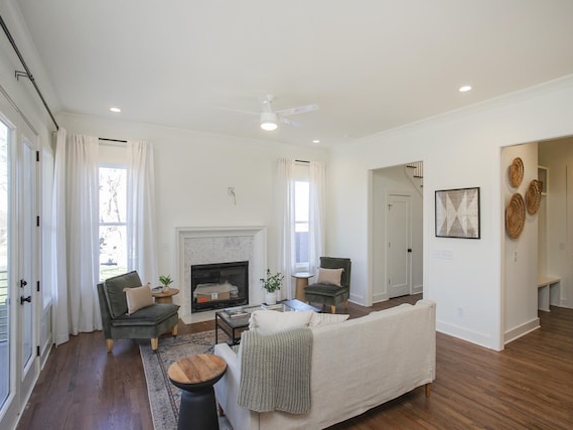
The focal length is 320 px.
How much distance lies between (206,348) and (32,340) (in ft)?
5.68

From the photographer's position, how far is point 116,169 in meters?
4.81

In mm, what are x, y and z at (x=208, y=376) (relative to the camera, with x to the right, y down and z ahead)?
(-509, 1065, 2113)

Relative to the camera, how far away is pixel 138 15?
2.30m

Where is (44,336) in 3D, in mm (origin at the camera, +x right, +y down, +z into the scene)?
(-2769, 1399, 3756)

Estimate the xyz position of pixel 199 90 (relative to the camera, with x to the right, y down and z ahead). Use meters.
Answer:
(-0.97, -1.41, 3.61)

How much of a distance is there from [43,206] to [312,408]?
12.7 ft

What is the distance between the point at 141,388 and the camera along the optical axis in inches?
121

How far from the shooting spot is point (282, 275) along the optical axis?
232 inches

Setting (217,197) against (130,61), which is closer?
(130,61)

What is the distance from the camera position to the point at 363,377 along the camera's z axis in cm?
237

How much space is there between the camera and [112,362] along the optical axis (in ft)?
11.9

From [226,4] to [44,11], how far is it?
1301 millimetres

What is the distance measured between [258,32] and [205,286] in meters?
4.04

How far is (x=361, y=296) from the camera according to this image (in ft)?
19.2

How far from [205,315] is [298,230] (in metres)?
2.31

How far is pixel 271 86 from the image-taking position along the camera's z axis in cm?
343

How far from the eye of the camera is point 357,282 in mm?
5918

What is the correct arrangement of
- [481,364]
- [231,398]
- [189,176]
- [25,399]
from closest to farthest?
[231,398] → [25,399] → [481,364] → [189,176]

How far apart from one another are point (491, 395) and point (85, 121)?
19.2 ft

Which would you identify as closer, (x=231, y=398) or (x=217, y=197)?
(x=231, y=398)

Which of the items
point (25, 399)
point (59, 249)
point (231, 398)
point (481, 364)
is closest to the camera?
point (231, 398)

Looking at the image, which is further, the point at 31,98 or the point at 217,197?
the point at 217,197
